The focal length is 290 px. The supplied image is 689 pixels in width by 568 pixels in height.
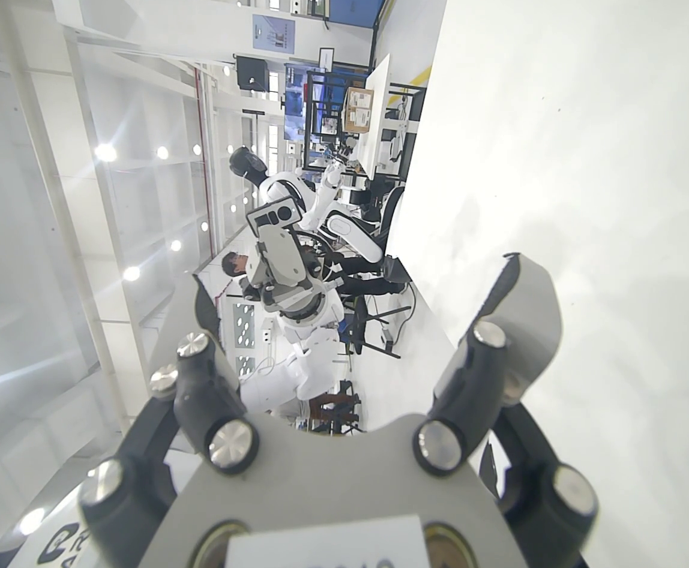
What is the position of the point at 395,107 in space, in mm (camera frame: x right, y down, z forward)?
(549, -1832, 2625)

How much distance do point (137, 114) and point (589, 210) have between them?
21.257 ft

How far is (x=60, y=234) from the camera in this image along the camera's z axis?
399.8cm

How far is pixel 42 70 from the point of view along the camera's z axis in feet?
10.81

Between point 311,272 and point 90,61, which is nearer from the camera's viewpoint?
point 311,272

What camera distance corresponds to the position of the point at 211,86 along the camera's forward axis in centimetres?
524.1

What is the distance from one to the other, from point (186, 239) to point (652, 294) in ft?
22.16

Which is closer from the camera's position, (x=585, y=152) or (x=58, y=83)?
(x=585, y=152)

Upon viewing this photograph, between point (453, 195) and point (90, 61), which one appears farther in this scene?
point (90, 61)

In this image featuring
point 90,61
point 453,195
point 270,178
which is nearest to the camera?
point 453,195

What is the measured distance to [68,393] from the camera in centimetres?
444.1

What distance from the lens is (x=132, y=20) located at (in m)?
3.70

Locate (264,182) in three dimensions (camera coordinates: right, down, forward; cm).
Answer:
(-51.6, -68.2, 172.8)

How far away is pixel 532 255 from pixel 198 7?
19.542 feet

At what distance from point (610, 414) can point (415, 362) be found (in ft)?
7.29

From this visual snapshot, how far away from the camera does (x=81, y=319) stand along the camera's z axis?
176.29 inches

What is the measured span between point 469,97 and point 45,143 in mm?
5720

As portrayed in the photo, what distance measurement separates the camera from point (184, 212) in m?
5.62

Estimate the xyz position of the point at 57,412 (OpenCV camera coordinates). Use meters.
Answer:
(-4.441, 1.968, 4.325)

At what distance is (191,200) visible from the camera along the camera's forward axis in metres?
5.74

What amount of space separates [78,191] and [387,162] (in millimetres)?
4633

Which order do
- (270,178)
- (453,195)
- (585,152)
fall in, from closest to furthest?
(585,152) → (453,195) → (270,178)

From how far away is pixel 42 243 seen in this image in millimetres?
3826
